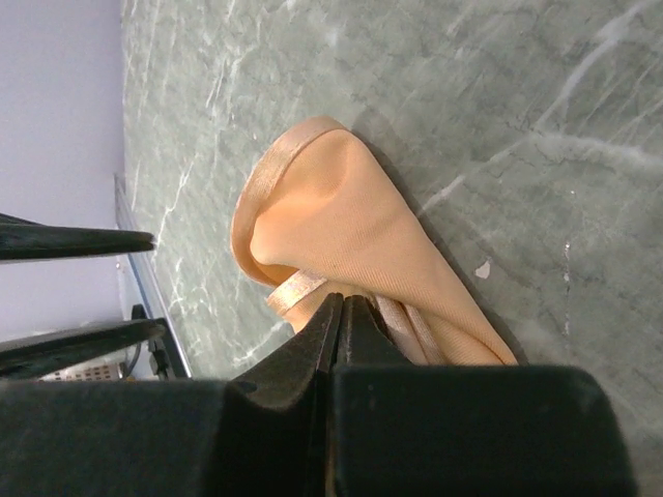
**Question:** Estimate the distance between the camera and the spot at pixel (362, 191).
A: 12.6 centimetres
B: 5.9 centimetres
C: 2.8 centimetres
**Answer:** A

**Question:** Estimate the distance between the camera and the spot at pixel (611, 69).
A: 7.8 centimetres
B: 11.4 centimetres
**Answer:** A

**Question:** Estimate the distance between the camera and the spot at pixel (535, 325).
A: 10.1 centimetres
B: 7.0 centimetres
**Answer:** A

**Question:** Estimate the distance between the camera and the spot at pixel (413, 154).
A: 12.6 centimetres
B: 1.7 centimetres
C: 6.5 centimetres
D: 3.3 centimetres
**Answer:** A

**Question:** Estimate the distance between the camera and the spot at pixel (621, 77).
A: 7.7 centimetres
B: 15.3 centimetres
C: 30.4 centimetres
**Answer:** A

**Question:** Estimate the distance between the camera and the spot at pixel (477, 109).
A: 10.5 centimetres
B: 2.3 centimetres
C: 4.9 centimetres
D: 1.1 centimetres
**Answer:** A

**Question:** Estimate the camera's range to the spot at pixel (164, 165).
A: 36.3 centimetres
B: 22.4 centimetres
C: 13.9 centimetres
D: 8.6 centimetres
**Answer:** A

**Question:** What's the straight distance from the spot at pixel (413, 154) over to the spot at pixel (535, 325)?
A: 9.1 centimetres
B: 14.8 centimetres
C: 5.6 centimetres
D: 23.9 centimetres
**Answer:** C

